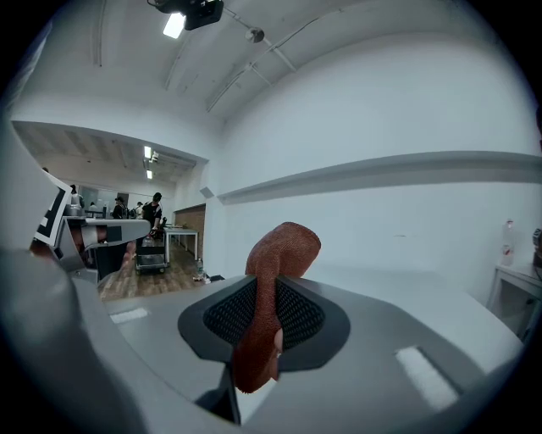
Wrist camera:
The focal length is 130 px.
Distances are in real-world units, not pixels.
The Euclidean distance from the spot at (358, 208) to the spot at (257, 114) measures 1.62 m.
From where the picture was taken, the spot at (238, 255) is about 1.68 m away.
The camera is separated from the spot at (219, 147) by 2.03 m.
The straight-line distance between the spot at (314, 227) and the spot at (253, 239) is 0.77 m.
Along the camera's viewing axis, the spot at (358, 208) is 0.80 m out.
From the lens, the spot at (314, 227) is about 1.02 m away.
